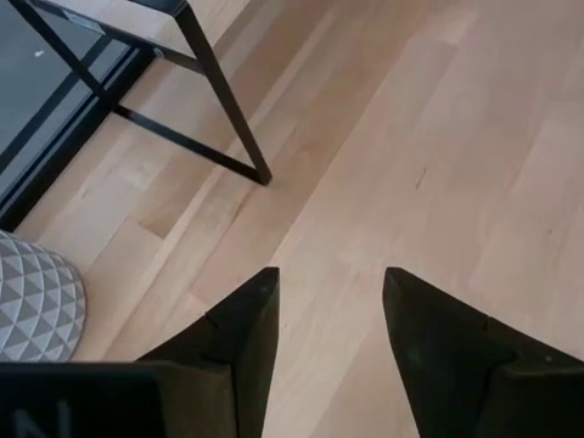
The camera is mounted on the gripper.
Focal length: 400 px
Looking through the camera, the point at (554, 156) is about 0.318 m away.
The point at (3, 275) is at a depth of 0.267 m.
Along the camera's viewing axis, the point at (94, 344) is 0.327 m out.
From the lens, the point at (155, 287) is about 0.337 m away.
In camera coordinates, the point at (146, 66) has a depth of 0.452 m.
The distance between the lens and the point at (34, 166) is 0.399 m.
